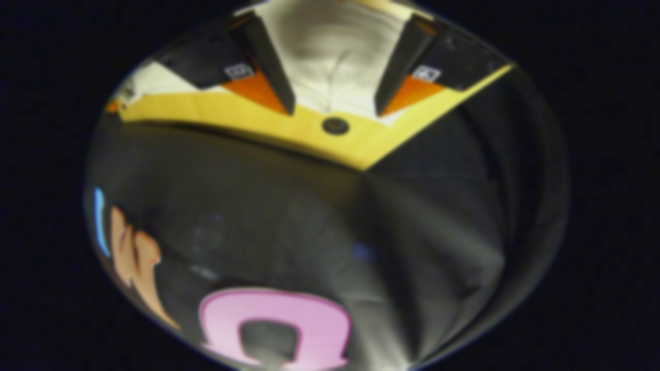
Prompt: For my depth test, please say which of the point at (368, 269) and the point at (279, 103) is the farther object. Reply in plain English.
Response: The more distant is the point at (368, 269).

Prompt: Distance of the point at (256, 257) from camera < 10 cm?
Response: No

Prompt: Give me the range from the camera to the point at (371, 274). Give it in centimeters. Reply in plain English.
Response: 29.8 cm.

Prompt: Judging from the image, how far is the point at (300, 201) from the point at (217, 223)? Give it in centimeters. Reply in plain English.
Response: About 18.9 cm, straight-line.

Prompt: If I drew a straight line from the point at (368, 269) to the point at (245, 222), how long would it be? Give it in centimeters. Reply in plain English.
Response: Just about 27.9 cm.

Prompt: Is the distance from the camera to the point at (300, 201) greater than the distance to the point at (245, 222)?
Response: Yes

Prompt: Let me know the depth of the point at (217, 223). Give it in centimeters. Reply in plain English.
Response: The depth is 26.1 cm.

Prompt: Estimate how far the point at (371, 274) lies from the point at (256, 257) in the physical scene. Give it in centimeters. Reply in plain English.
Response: 24.0 cm

